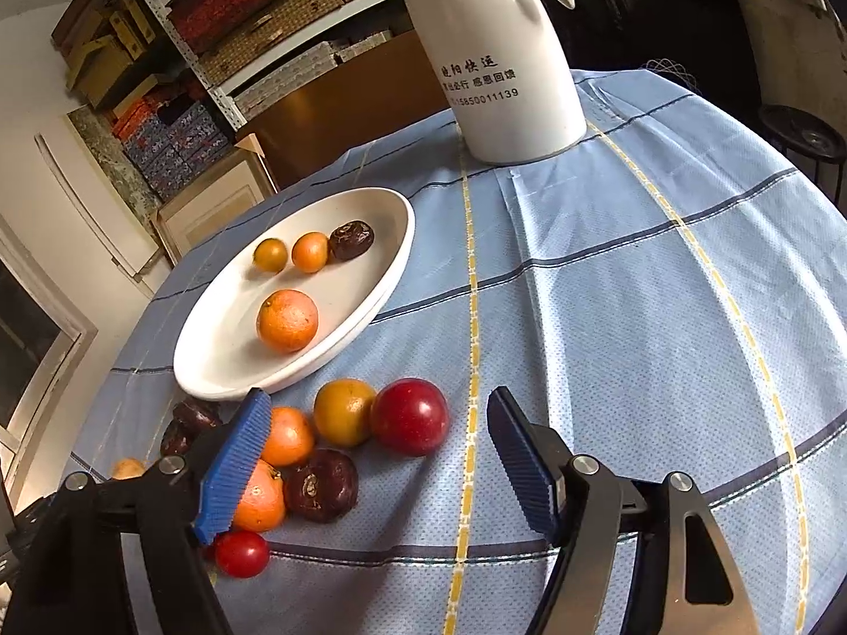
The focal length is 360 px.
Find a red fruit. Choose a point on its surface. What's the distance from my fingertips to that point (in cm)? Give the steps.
Where the fingertips would meet: pixel (384, 398), depth ≈ 12.9 cm
Red fruit: pixel (409, 419), depth ≈ 15.4 cm
Forward = object depth - fingertip depth = 15.4 - 12.9 = 2.5 cm
Right of the fingertips ≈ 1.1 cm
Down from the fingertips ≈ 1.7 cm
Distance = sqrt(forward^2 + right^2 + down^2) = sqrt(2.5^2 + 1.1^2 + 1.7^2) = 3.2 cm
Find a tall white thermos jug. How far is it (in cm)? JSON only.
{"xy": [484, 27], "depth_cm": 23.7}
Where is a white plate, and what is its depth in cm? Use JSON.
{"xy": [220, 358], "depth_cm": 30.8}
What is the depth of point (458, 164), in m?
0.376
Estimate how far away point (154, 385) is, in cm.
36.9
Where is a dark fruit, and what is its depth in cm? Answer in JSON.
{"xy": [321, 490], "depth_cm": 15.9}
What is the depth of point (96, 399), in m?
0.442
